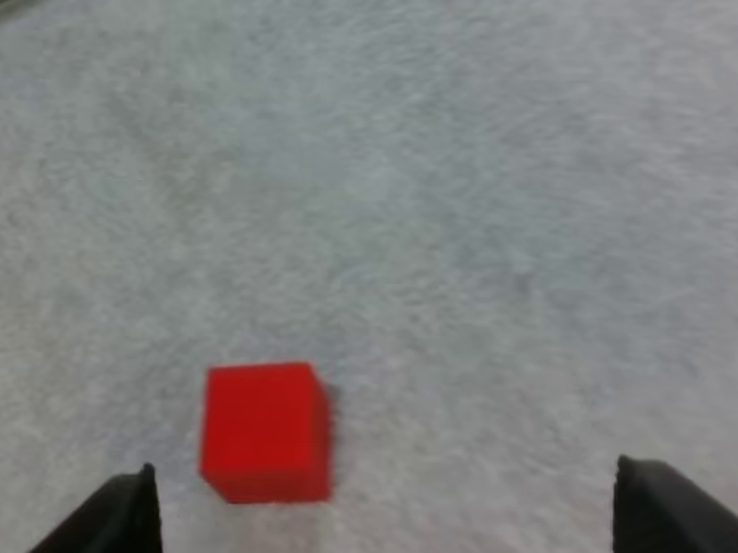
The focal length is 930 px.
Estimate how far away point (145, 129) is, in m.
0.456
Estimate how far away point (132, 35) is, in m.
0.491
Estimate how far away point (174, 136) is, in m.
0.450
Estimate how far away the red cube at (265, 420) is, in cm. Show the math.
Actual span ≈ 5.1 cm
Edge pixels: (265, 364), (265, 501)
Apparent span = 501 - 364 = 137 px
Distance = focal length × actual span / apparent span = 930 × 5.1 / 137 = 34.6 cm
